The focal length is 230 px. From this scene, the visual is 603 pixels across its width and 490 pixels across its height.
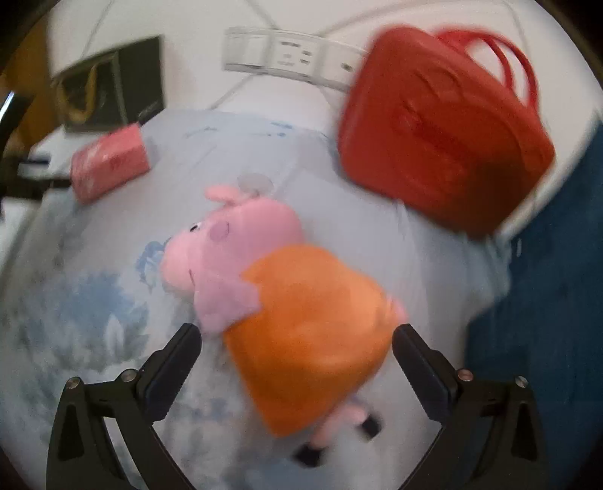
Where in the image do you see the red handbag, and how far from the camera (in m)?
(445,143), 0.194 m

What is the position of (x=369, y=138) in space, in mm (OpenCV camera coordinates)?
(82, -136, 232)

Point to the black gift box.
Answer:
(112,83)

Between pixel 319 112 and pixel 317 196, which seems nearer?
pixel 317 196

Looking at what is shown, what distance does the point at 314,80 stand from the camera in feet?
0.97

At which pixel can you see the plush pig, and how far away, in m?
(271,279), 0.142 m

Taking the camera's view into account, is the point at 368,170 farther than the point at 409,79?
Yes

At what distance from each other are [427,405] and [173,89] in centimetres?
55.2

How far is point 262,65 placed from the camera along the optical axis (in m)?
0.28

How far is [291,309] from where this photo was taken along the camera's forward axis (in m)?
0.13

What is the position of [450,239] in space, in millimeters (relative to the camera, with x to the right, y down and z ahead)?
(228, -25, 292)

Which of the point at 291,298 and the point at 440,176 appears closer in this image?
the point at 291,298

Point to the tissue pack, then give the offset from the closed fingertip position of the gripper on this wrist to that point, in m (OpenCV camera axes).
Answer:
[111,161], offset (-0.235, -0.157, 0.076)

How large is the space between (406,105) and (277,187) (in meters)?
0.18

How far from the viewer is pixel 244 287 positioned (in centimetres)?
13.6

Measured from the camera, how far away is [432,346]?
0.20m

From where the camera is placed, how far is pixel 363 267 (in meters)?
0.24

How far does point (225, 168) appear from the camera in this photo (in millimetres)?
289

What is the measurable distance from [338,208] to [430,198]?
0.13 meters

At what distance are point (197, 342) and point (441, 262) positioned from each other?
0.29 metres

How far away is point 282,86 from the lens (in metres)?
0.32
